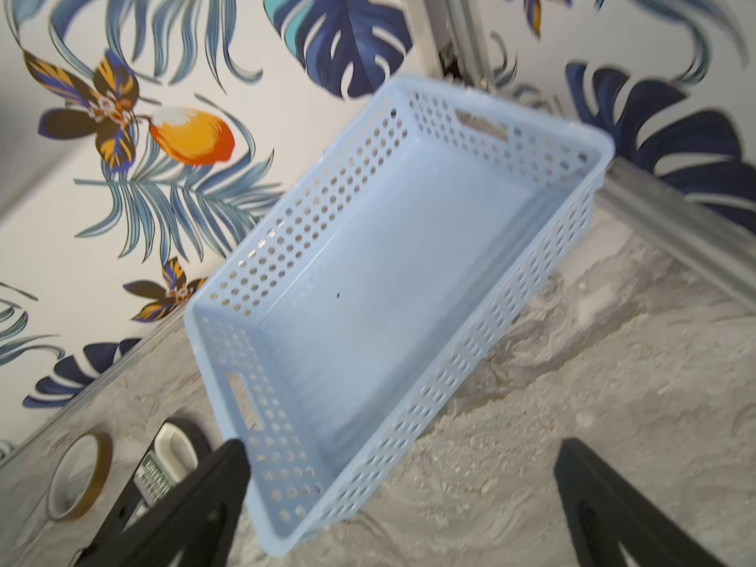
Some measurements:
The gap between the jaw tips and the basket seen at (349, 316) is about 11.4 inches.
